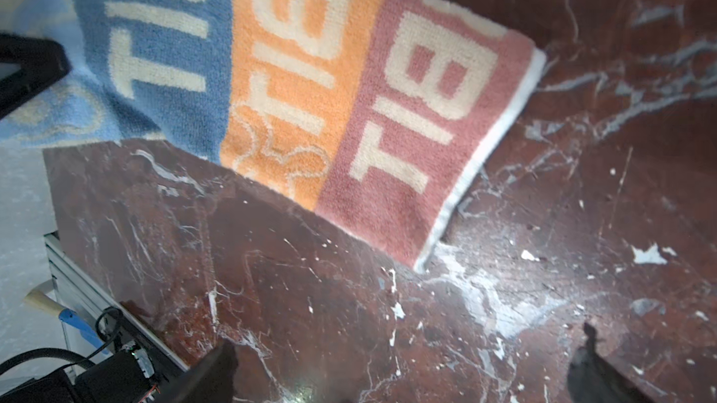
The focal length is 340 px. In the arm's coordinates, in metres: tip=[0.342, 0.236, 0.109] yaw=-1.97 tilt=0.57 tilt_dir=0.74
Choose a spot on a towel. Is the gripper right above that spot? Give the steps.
Towel: at (248, 48)
Going straight down, the gripper lands at: (488, 228)
Offset right in the image ~ -0.099 m
Offset up in the image ~ 0.086 m
Image right, in the arm's axes = (cos(yaw), sin(yaw)) = (cos(-1.97), sin(-1.97)) = (-0.389, -0.921)
Image up, in the arm's axes = (-sin(yaw), cos(yaw)) = (0.921, -0.389)
Move = offset right * image right + offset up * image up = -0.099 * (-0.389, -0.921) + 0.086 * (0.921, -0.389) = (0.118, 0.058) m
New position = tip + move = (0.342, 0.236) + (0.118, 0.058) = (0.460, 0.294) m
Length of the move = sqrt(0.118**2 + 0.058**2) = 0.131 m
Lined up (within 0.02 m)? 0.131 >= 0.02, so no
